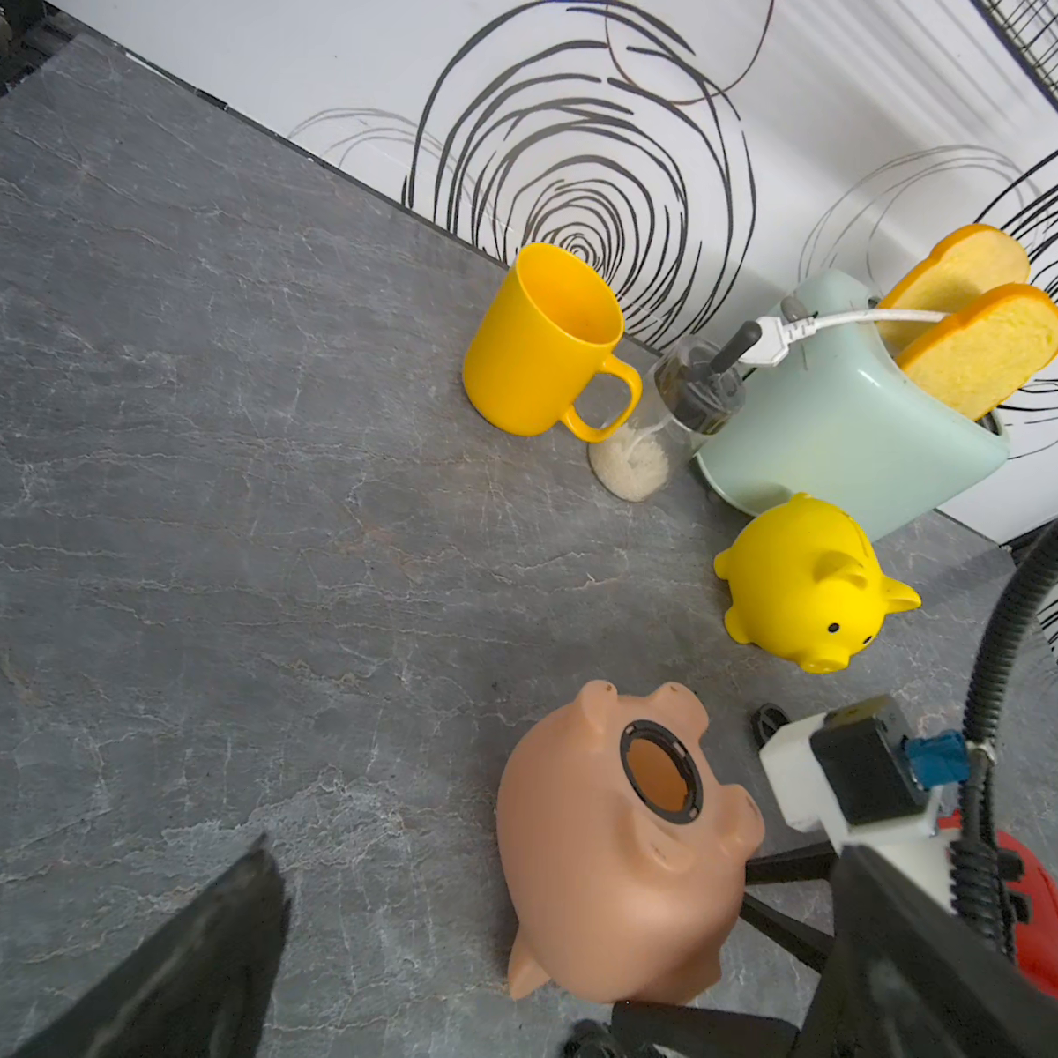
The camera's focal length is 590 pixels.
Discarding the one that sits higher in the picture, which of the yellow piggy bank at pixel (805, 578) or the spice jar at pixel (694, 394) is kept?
the yellow piggy bank
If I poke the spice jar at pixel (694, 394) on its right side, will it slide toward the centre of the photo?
yes
